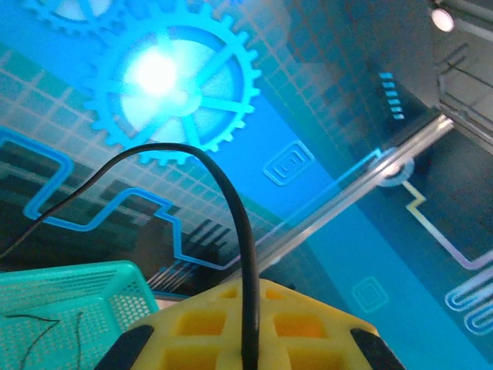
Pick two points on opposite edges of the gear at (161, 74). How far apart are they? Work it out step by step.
Actual size ≈ 25.5 cm
Edge pixels: (96, 72), (257, 77)
Apparent size = sqrt((257 - 96)^2 + (77 - 72)^2) = 161 px
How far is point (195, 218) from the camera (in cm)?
73.2
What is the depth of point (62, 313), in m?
0.61
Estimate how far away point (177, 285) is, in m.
0.92
